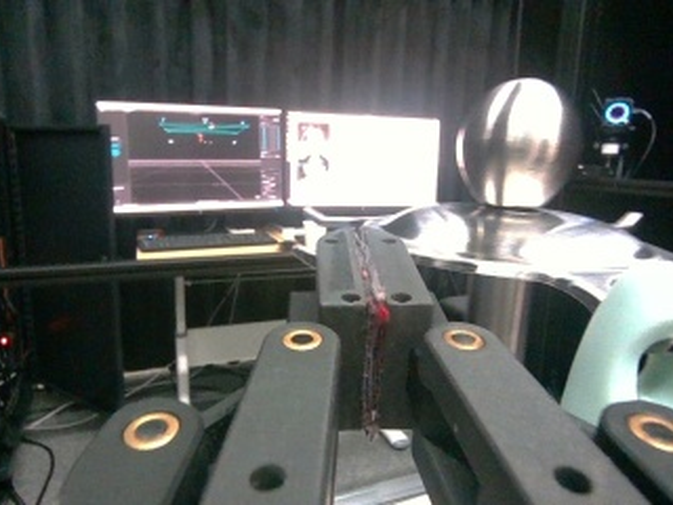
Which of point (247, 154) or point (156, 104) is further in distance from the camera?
point (247, 154)

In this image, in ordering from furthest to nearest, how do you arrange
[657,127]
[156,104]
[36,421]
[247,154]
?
[36,421]
[247,154]
[156,104]
[657,127]

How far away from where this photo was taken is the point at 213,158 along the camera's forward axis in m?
1.52

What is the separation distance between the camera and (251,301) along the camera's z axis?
6.267 ft

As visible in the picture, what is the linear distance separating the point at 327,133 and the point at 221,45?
0.65 metres

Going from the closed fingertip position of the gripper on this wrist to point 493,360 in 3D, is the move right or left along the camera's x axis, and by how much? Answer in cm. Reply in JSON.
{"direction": "right", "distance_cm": 1.9}

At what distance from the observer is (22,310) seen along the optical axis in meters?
1.73

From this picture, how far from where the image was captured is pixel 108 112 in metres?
1.37

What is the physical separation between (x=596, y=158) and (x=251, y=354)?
133.0 cm

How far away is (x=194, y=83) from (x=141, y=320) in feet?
3.35

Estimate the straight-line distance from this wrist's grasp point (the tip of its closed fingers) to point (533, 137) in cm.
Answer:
5.8

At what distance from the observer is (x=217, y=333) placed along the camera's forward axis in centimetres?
168.1

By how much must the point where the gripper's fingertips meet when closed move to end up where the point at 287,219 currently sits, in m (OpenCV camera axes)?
(-0.192, -0.124, 1.597)

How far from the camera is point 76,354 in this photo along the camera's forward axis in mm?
1657

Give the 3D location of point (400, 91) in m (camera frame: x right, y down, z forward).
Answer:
(0.304, -0.772, 2.208)

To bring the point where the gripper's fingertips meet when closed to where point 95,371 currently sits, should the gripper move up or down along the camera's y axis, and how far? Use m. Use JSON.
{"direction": "down", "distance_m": 0.430}

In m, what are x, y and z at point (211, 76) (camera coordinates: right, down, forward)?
(-0.520, -0.727, 1.863)

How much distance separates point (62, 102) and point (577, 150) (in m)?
1.98

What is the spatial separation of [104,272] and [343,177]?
0.98 meters

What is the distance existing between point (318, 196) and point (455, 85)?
1.11 m

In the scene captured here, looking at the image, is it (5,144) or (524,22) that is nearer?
(524,22)

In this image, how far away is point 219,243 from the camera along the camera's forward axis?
145.1cm

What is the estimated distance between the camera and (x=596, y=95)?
54.03 inches

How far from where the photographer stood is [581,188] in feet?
4.49

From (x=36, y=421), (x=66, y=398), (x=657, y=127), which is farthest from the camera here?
(x=66, y=398)

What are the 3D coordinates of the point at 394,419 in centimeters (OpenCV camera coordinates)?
(1.1, 3.2, 8.8)

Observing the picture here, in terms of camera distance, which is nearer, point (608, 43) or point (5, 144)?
point (608, 43)
